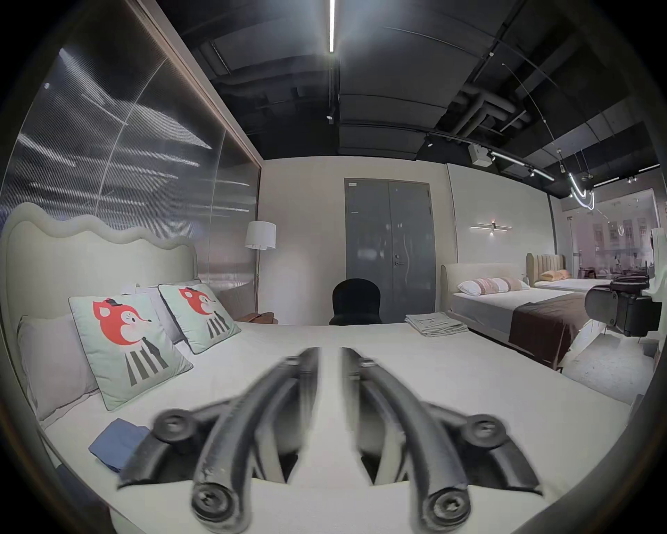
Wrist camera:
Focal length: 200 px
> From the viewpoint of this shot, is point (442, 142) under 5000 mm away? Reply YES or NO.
YES.
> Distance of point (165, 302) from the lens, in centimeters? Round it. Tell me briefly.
Point (165, 302) has a depth from the camera of 75 cm.
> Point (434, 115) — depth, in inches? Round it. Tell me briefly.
Measured from the camera, point (434, 115) is 70 in away.
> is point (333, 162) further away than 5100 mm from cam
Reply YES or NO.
NO.
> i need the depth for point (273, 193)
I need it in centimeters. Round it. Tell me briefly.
Point (273, 193) sits 289 cm from the camera.
